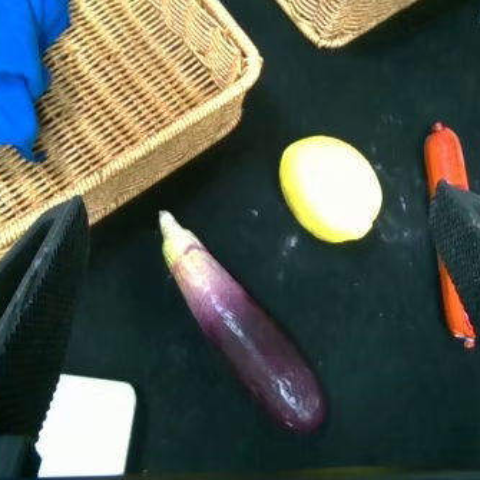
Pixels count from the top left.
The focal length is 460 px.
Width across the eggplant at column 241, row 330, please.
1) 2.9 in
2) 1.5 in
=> 2
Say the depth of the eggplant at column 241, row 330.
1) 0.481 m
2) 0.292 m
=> 2
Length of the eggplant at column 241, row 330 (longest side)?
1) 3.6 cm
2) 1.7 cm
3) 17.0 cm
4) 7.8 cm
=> 3
